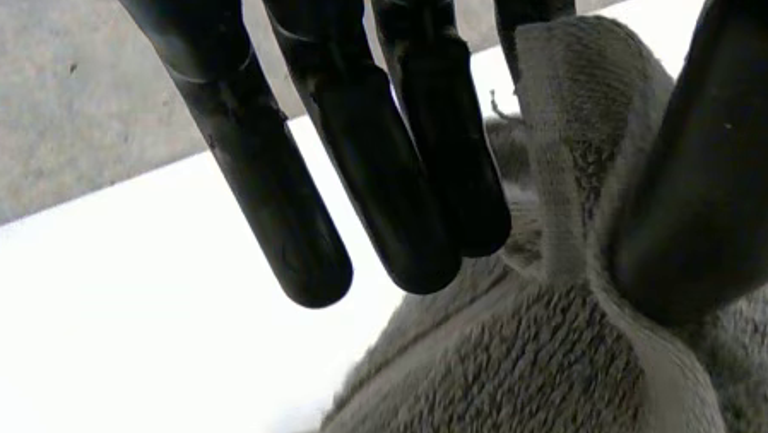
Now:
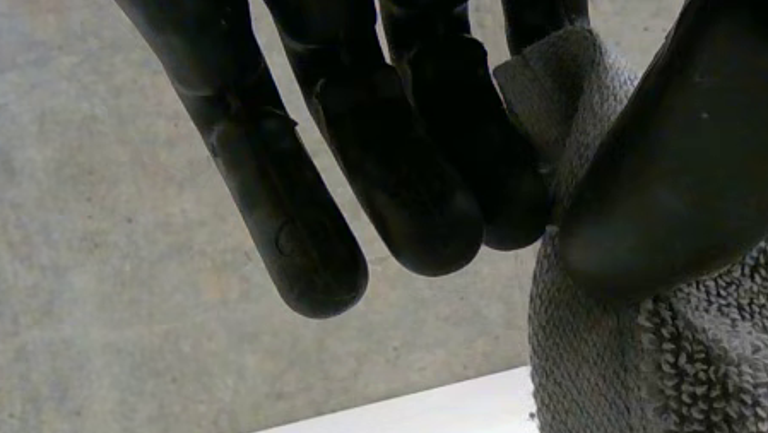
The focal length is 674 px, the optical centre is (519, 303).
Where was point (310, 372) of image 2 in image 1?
[68, 142]
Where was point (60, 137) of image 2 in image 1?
out of view
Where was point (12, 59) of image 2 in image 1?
out of view
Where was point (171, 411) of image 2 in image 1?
out of view
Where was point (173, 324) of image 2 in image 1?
out of view
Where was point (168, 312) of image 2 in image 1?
out of view
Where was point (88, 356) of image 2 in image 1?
out of view
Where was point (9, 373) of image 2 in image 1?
out of view
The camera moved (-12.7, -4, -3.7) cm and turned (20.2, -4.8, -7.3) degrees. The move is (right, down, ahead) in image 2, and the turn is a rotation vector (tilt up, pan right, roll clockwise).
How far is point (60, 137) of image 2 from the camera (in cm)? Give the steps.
In image 1: out of view, so can't triangulate
Depth ~ 57.9 cm
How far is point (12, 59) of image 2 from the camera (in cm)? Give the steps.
In image 1: out of view, so can't triangulate
Depth ~ 56.2 cm
